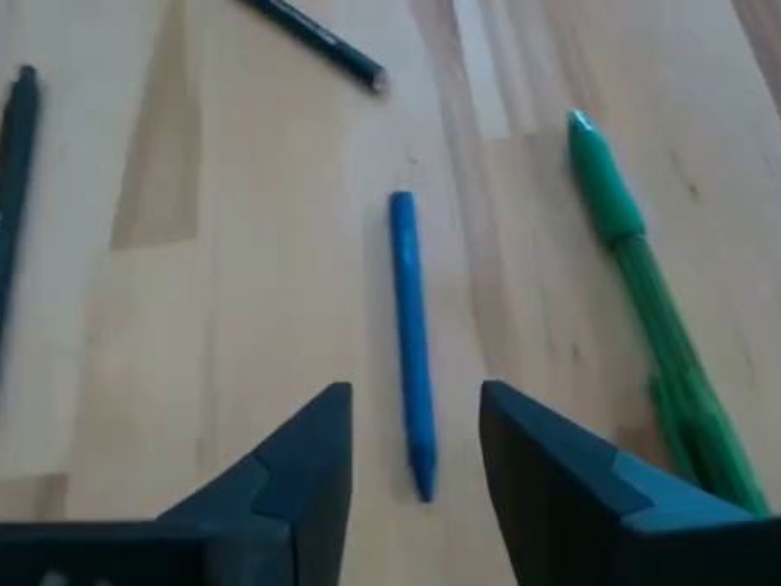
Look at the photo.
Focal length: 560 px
Operator: Would sliding the green pen at (649,309) a little rightward in the image bring it nearer to the blue crayon at (408,326)?
Robot: No
Operator: On a mirror-reversed display of this view, which side of the blue crayon at (408,326) would the green pen at (649,309) show up on, right or left?
Robot: Left
